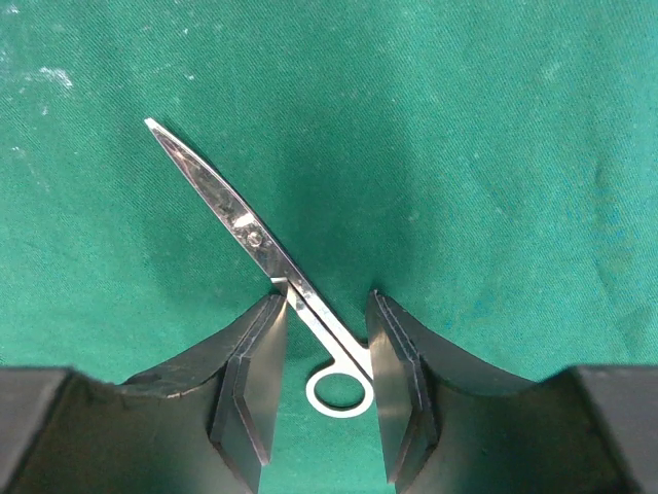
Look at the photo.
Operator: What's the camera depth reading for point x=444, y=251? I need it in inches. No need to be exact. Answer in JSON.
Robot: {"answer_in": 5}
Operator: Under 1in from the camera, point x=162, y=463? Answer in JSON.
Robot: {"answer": false}
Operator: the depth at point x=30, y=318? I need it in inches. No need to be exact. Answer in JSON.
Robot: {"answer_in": 6}
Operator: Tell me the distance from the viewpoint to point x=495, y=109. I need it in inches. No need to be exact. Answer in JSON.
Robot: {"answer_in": 5}
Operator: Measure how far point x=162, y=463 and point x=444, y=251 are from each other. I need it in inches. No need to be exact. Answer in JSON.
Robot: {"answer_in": 4}
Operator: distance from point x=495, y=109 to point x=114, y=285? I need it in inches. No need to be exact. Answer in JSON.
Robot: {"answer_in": 6}
